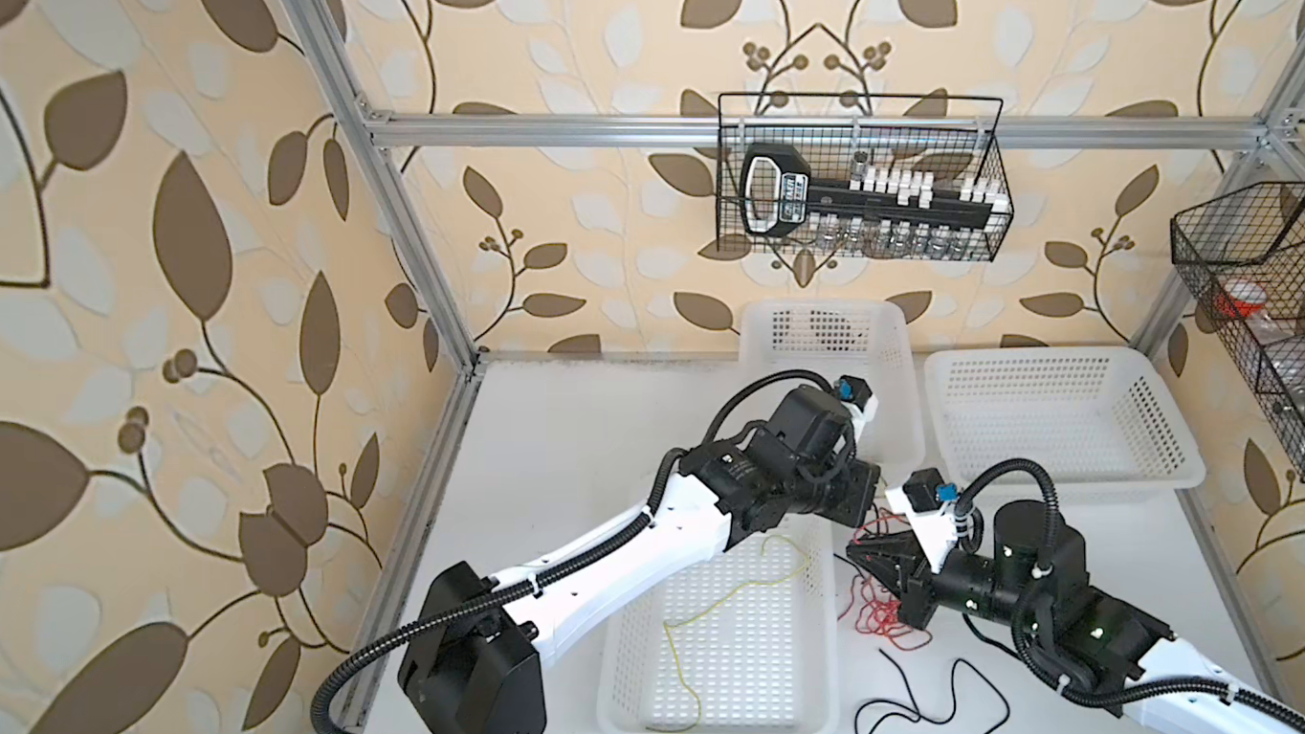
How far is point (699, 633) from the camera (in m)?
0.912
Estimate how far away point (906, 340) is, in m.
1.114
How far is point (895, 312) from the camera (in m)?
1.154
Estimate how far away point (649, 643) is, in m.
0.888
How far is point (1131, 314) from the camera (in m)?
1.182
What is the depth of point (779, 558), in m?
0.983
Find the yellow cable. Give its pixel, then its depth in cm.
(789, 576), 94.9 cm
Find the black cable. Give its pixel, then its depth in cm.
(872, 711), 84.0 cm
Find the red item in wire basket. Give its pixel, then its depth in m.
(1247, 309), 0.821 m
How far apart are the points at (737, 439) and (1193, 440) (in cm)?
70.9
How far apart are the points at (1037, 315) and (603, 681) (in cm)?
89.8
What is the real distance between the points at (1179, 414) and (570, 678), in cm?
89.0
